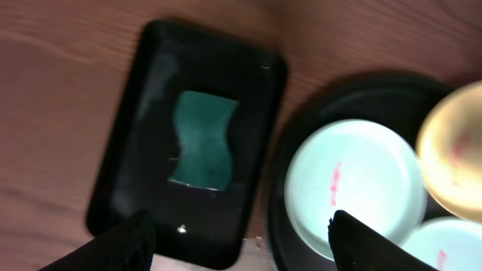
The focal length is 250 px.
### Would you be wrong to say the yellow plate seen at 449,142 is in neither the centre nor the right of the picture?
Yes

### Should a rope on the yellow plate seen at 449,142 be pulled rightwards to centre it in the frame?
No

